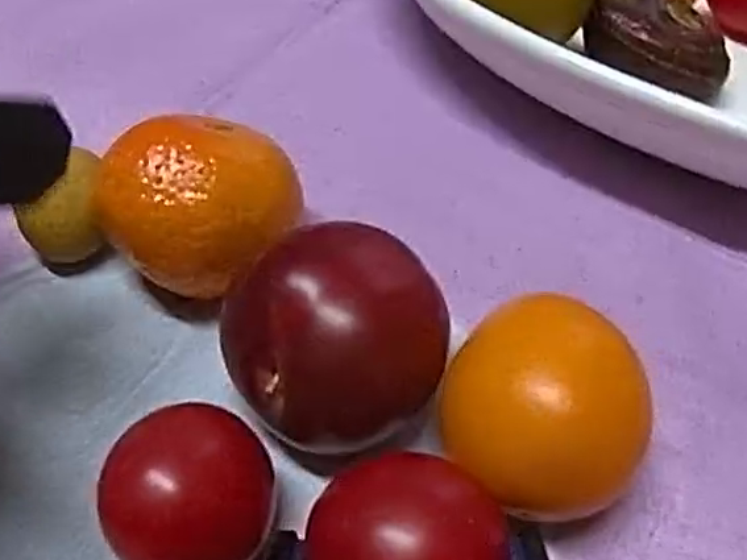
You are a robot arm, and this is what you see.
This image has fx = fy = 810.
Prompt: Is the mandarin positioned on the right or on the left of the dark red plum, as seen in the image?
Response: Left.

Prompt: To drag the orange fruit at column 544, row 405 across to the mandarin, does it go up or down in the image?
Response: Up.

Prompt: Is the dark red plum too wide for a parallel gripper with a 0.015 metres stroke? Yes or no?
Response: Yes.

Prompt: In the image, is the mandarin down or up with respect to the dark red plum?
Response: Up.

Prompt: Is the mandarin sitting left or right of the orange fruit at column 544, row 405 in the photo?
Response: Left.

